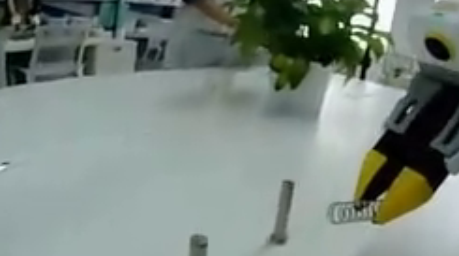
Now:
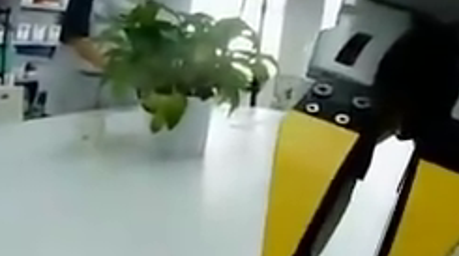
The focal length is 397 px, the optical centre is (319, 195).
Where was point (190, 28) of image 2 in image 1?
[316, 2]
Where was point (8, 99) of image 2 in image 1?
[120, 52]
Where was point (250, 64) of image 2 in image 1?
[367, 39]
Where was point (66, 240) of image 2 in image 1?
[203, 164]
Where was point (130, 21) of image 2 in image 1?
out of view
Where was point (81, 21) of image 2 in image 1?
out of view
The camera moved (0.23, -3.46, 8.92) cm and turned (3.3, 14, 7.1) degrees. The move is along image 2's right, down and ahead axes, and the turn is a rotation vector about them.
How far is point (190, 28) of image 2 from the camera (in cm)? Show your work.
Same point in image 1: (316, 2)
Lens distortion: too large to triangulate
Depth ≈ 72.5 cm
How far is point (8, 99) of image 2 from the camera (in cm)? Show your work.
Same point in image 1: (120, 52)
Lens distortion: too large to triangulate
Depth ≈ 229.7 cm
